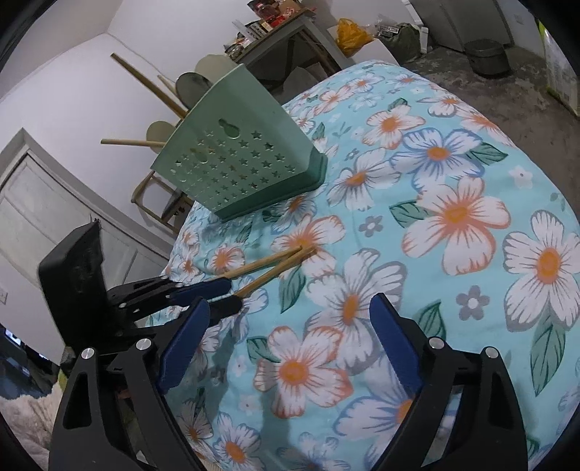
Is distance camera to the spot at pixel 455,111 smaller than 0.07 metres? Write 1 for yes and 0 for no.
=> 0
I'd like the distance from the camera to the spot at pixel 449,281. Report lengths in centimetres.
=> Approximately 9.2 centimetres.
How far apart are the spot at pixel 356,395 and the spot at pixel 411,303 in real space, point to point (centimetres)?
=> Looks like 5.7 centimetres.
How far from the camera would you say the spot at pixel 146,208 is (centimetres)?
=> The depth is 139.3 centimetres.
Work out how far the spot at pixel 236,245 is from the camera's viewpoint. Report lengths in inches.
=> Approximately 9.9 inches.
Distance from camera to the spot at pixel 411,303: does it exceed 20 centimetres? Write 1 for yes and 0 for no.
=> 0
